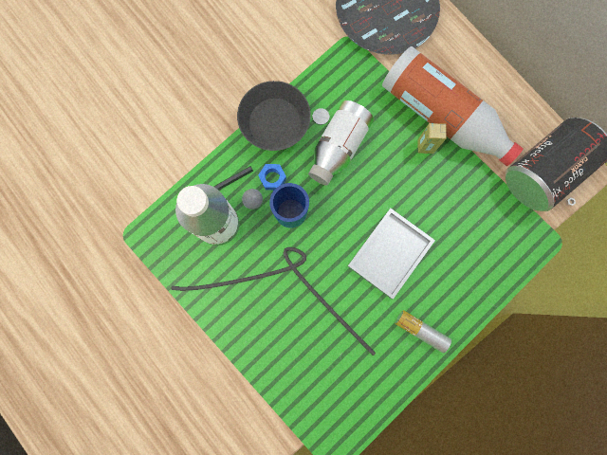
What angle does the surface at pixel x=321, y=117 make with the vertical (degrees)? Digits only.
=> 90
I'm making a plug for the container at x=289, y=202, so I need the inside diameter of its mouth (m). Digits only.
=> 0.04
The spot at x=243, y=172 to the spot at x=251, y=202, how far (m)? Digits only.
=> 0.05
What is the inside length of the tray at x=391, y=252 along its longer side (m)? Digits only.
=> 0.09
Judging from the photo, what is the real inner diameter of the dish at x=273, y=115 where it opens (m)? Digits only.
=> 0.09
